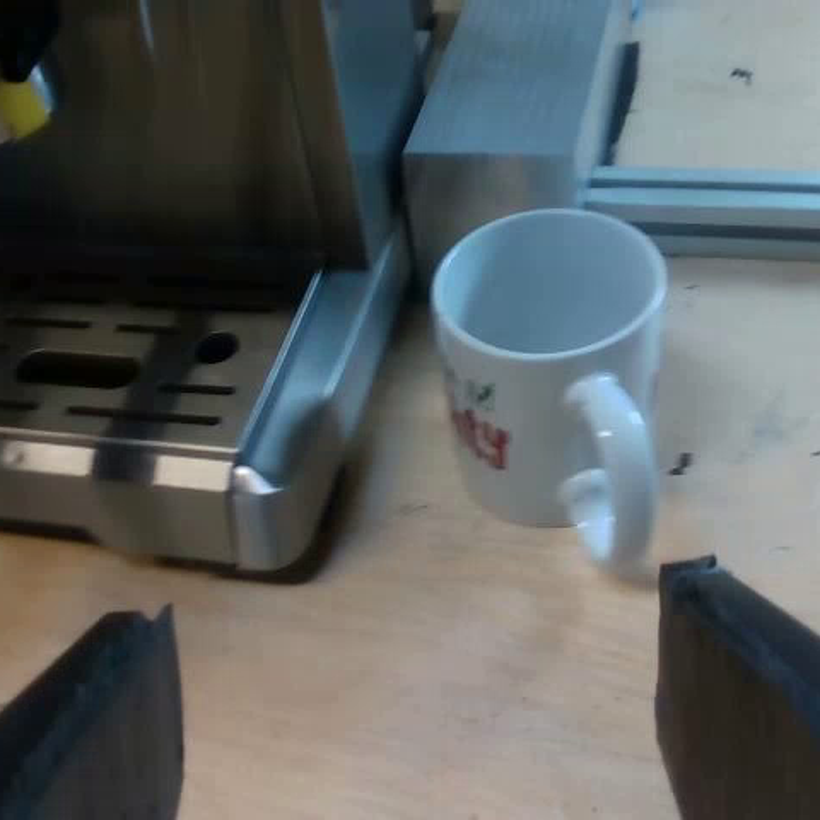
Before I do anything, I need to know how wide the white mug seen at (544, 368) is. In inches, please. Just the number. 3
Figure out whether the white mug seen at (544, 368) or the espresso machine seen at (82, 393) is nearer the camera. white mug
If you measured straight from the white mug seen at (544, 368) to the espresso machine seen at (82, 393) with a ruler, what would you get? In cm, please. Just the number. 19
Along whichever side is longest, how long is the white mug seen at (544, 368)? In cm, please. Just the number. 12
